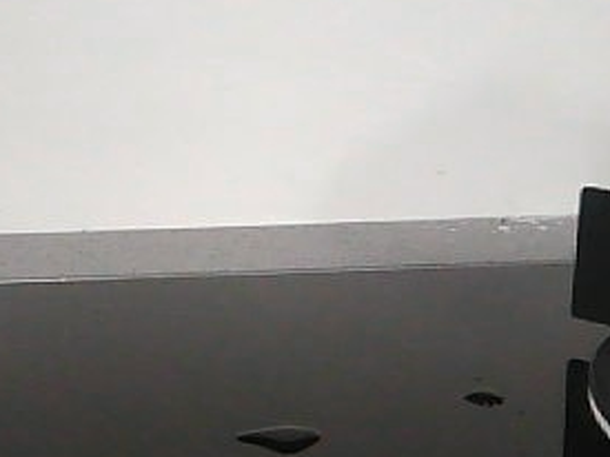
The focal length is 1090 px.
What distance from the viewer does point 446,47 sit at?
572mm

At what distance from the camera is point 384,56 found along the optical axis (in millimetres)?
571

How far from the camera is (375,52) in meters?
0.570

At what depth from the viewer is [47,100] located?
0.566m

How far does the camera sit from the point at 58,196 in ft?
1.909

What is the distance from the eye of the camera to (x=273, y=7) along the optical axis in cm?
56.1

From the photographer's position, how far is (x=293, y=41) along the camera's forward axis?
0.566 metres

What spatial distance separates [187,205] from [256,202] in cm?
3.7

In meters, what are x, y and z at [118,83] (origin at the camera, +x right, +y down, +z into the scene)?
(-0.097, -0.075, 0.566)

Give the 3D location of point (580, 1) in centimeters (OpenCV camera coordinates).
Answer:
(13.9, -11.5, 56.9)

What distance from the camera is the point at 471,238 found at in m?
0.555

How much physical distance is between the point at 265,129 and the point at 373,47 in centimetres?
7.0

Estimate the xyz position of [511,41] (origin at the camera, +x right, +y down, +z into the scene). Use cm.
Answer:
(10.6, -9.6, 57.3)

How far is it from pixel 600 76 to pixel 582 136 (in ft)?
0.105

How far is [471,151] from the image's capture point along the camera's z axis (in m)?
0.588

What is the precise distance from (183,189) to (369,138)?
0.338 feet
